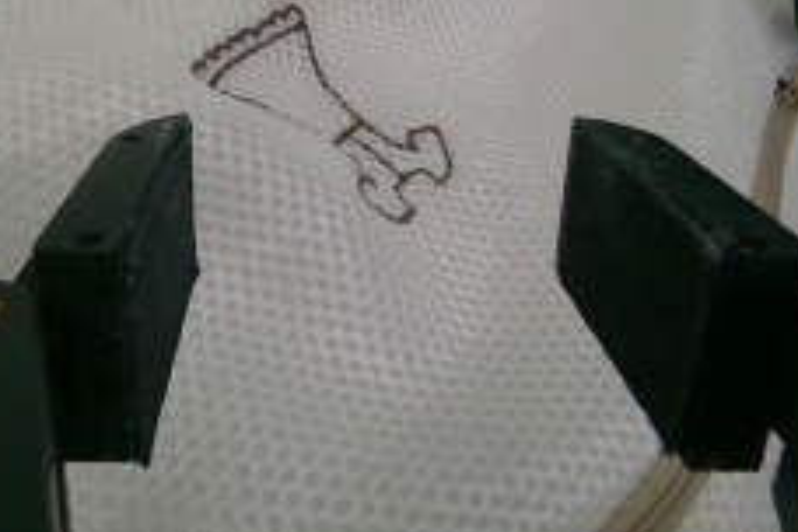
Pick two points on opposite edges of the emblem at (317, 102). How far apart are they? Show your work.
Actual size ≈ 6.8 cm
Edge pixels: (235, 32), (413, 184)
Apparent size = √((413 − 235)² + (184 − 32)²) = 234 px
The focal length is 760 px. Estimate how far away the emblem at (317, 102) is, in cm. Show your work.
Distance = focal length × actual size ÷ apparent size = 760 × 6.8 ÷ 234 = 22.1 cm
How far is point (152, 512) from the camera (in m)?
0.142
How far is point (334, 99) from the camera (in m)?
0.224
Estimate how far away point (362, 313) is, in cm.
17.6
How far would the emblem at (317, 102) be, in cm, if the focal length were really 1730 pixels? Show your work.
Distance = focal length × actual size ÷ apparent size = 1730 × 6.8 ÷ 234 = 50.3 cm
